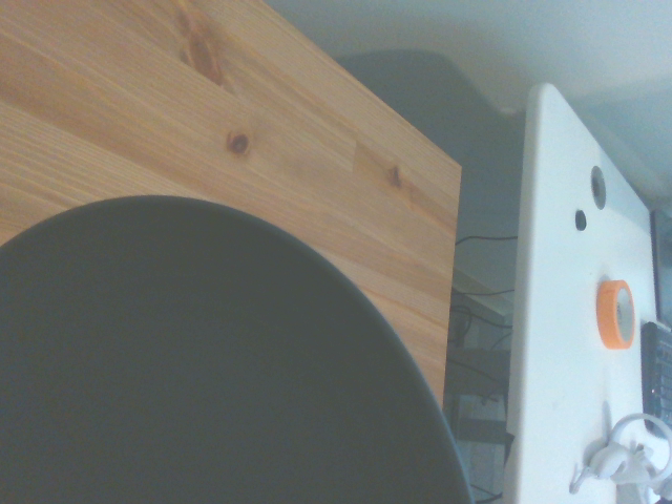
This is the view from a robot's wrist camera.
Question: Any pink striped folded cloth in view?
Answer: No.

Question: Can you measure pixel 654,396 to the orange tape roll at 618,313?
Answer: approx 21.1 centimeters

